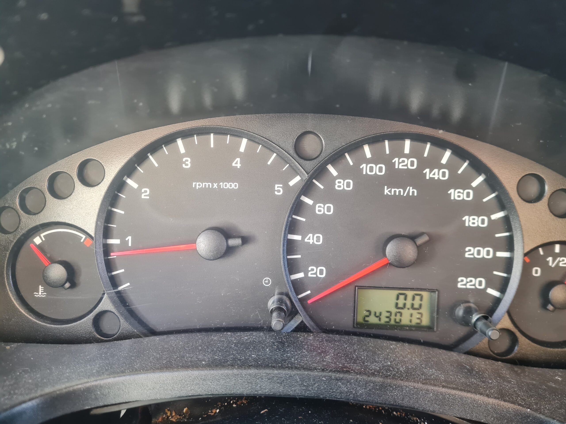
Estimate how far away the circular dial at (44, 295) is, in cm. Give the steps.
Endpoints: (58, 225), (58, 320)
True size ≈ 4.8 cm
Size in the image = 320 - 225 = 95 px
Focal length ≈ 430 px
Depth = focal length * true size / size in the image = 430 * 4.8 / 95 = 21.7 cm
